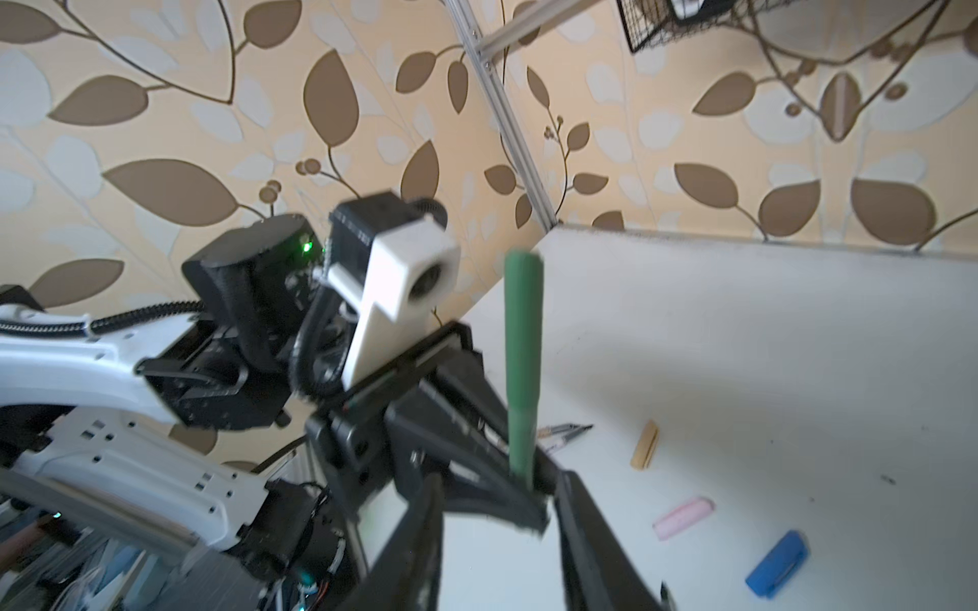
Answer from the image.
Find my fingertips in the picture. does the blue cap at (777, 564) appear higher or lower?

The blue cap at (777, 564) is lower in the picture.

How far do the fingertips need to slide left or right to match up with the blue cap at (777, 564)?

I'd say 224 millimeters right.

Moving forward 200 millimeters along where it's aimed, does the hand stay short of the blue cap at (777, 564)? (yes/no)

no

